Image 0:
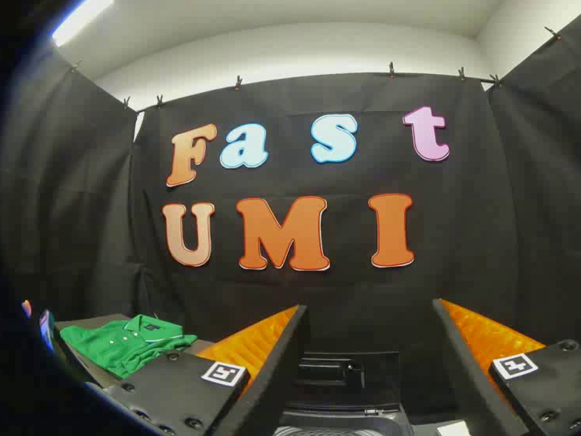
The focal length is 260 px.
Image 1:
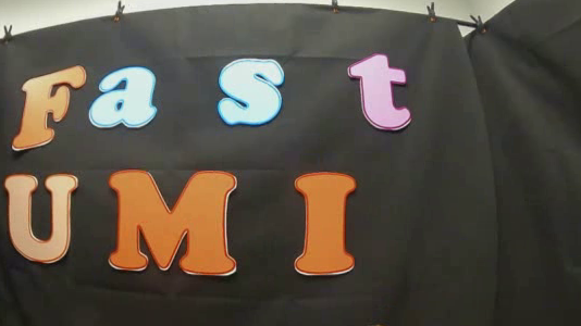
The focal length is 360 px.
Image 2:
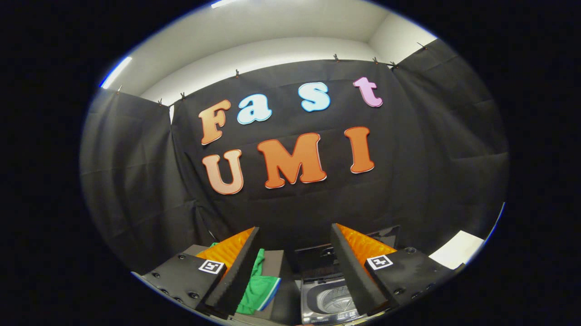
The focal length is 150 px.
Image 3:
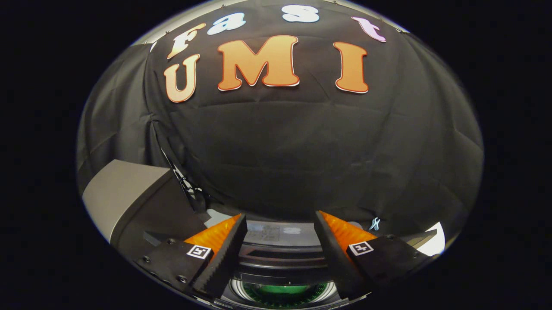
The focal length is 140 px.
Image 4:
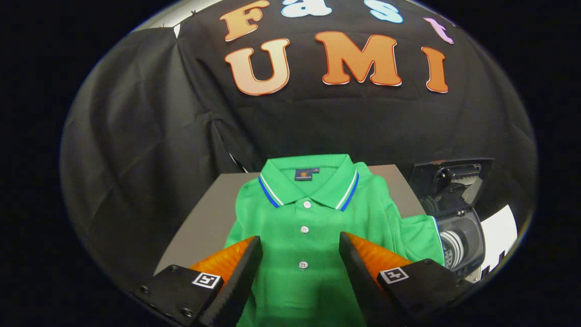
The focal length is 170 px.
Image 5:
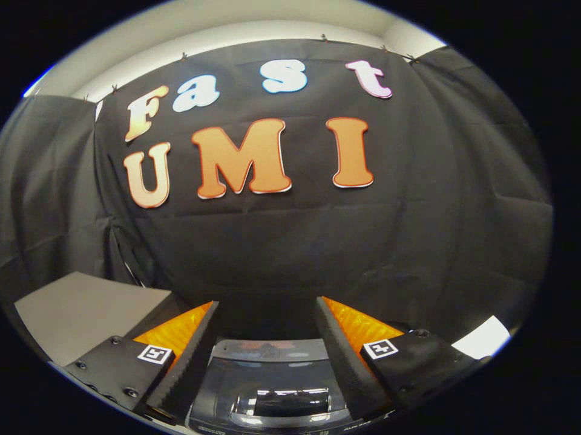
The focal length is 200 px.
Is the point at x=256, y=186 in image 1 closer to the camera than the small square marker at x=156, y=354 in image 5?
No

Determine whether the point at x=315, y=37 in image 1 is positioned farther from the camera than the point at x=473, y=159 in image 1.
Yes

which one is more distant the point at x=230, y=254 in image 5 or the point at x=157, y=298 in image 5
point at x=230, y=254 in image 5

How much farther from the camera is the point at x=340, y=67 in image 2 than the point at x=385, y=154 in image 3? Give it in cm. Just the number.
22.8

